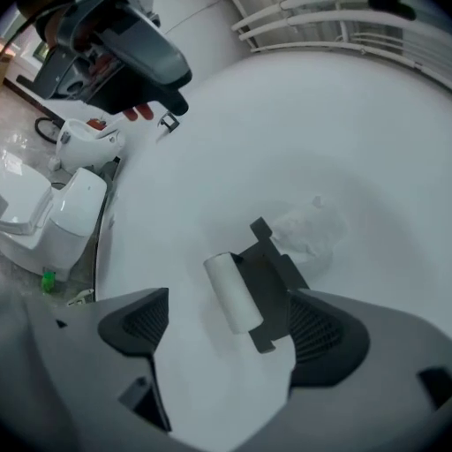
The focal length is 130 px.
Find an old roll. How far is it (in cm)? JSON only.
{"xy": [233, 290], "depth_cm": 14.6}
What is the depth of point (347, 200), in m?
0.18
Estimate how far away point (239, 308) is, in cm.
13.4
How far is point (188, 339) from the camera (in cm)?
23.3
